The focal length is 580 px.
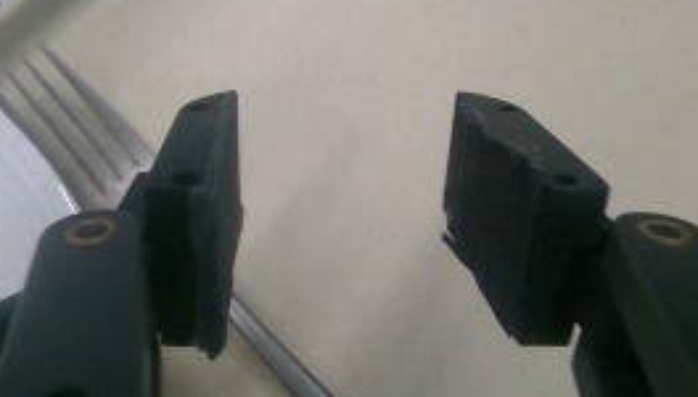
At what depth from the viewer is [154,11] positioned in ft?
0.525

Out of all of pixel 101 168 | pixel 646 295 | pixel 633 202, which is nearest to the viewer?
pixel 646 295

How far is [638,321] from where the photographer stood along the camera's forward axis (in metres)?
0.069

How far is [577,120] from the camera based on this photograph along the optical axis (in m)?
0.175

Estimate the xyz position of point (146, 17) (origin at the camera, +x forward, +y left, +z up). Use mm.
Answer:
(159, 58, 52)

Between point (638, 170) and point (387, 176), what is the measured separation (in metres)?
0.076

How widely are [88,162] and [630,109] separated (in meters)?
0.158

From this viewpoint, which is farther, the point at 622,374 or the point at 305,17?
the point at 305,17

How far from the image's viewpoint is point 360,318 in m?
0.152

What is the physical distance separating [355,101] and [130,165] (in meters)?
0.064

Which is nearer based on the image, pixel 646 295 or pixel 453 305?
pixel 646 295

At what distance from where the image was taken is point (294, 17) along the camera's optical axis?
0.167m

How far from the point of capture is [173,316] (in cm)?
8.7

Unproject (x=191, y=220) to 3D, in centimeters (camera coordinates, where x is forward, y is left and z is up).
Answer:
(8.2, 2.3, -0.3)

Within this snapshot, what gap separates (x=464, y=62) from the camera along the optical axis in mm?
173

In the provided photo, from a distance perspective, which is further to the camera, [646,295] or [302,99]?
[302,99]

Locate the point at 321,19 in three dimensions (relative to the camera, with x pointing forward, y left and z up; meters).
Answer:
(0.168, 0.008, 0.052)

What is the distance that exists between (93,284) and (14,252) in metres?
0.062

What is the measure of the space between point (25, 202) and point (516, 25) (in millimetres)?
145

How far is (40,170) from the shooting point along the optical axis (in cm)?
11.6

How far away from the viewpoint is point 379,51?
0.169 meters

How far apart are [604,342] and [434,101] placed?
0.331 ft

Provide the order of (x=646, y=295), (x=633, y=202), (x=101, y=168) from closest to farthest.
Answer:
(x=646, y=295) → (x=101, y=168) → (x=633, y=202)
